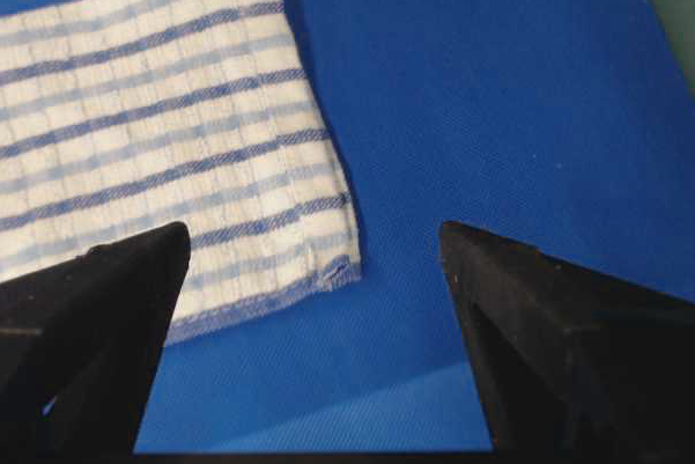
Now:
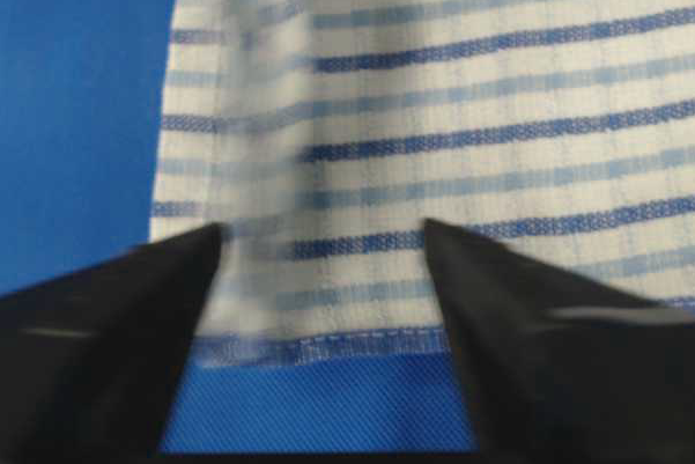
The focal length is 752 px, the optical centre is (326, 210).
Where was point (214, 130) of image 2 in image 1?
out of view
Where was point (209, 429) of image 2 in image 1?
out of view
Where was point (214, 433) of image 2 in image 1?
out of view
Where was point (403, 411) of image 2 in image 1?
out of view
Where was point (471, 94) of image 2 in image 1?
out of view
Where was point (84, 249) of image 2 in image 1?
out of view
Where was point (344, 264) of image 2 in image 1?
out of view
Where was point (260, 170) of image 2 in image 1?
out of view
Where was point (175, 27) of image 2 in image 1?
out of view
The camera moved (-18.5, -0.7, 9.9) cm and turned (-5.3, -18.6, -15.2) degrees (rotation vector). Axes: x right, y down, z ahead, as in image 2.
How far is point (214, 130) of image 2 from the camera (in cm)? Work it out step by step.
In image 1: out of view, so can't triangulate
Depth by eye ≈ 21.3 cm
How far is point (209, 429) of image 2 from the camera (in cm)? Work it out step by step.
In image 1: out of view, so can't triangulate
Depth by eye ≈ 20.4 cm
